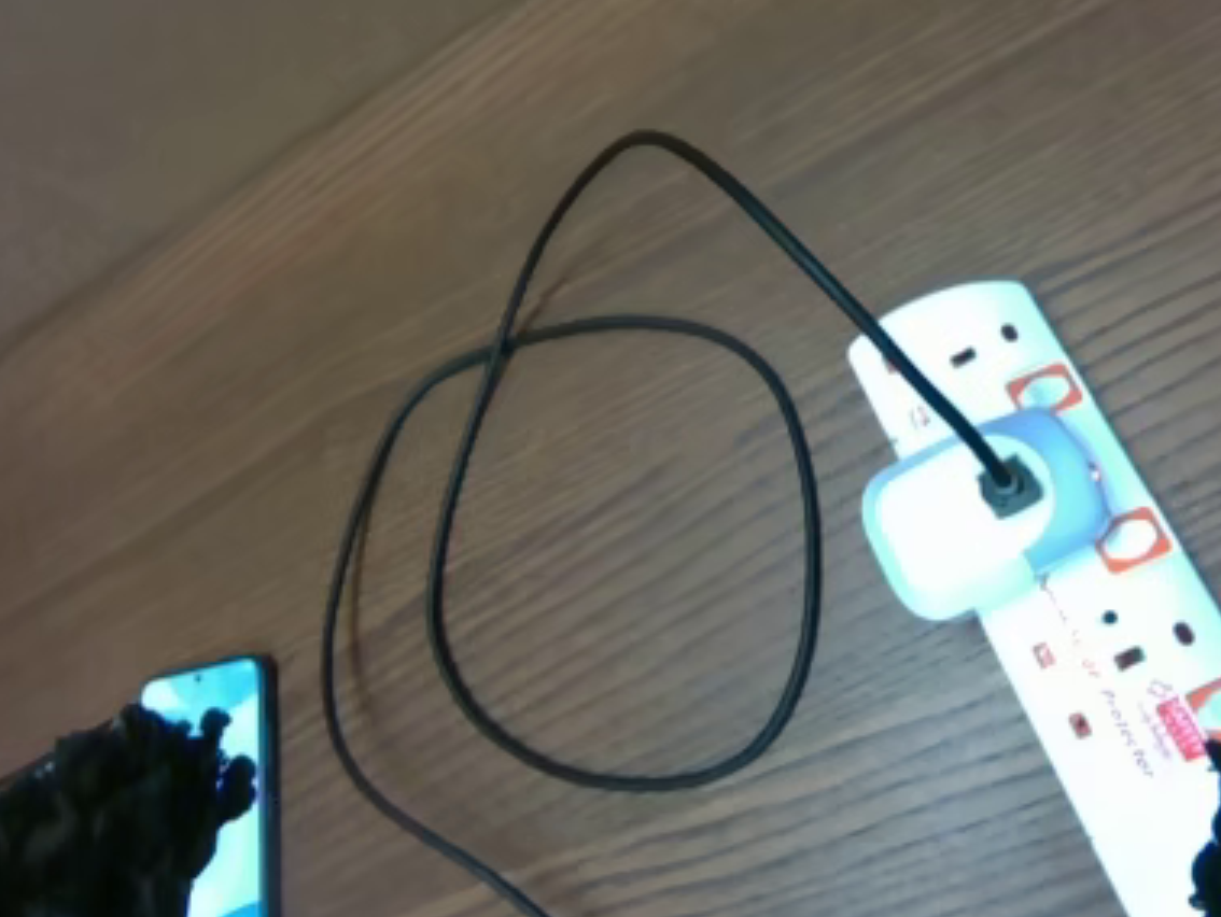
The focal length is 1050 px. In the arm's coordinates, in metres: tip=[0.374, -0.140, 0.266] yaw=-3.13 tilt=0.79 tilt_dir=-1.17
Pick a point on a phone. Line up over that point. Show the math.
Phone: at (234, 896)
Where the gripper would land: (1022, 717)
Error right in the image ≈ -0.326 m
Error up in the image ≈ -0.076 m
Image right, in the arm's axes = (cos(yaw), sin(yaw)) = (cos(-3.13), sin(-3.13)) = (-1.000, -0.012)
Image up, in the arm's axes = (-sin(yaw), cos(yaw)) = (0.012, -1.000)
Move = error right × image right + error up × image up = -0.326 × (-1.000, -0.012) + (-0.076) × (0.012, -1.000) = (0.325, 0.080) m
Goal = tip + move = (0.374, -0.140) + (0.325, 0.080) = (0.699, -0.060) m
Distance to move = √(0.325² + 0.080²) = 0.335 m
Lined up before moving (within 0.02 m)? 0.335 ≥ 0.02, so no
